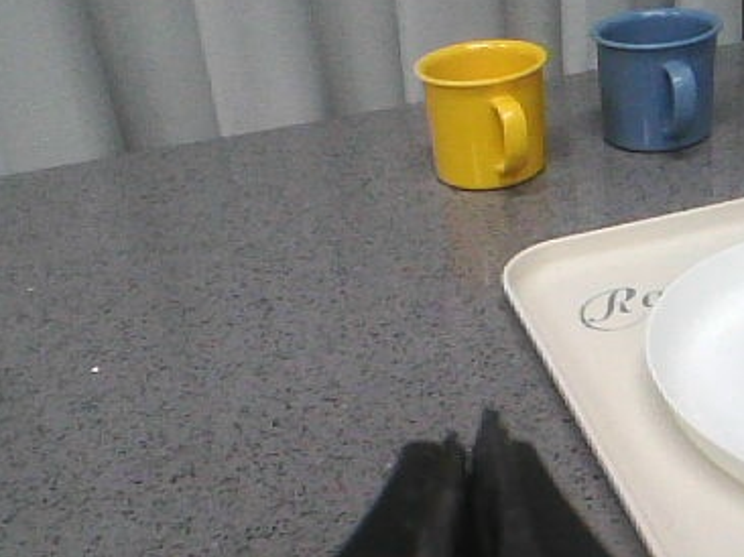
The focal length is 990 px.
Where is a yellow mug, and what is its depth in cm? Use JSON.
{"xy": [464, 76], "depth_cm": 61.1}
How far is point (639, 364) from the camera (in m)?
0.413
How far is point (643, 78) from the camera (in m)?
0.591
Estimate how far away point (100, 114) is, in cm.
70.0
